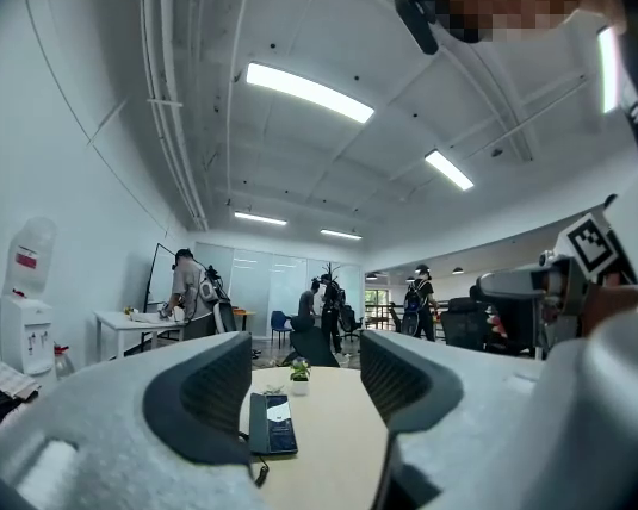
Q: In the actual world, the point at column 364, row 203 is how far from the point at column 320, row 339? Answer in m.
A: Approx. 4.199 meters
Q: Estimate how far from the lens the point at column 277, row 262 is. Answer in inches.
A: Approx. 202.3 inches
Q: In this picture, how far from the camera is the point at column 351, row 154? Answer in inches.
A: Approx. 124.0 inches
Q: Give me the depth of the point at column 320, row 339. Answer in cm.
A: Approx. 159.1 centimeters
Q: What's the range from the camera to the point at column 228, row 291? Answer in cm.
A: Approx. 434.2 centimeters
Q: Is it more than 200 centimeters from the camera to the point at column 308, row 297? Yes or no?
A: Yes
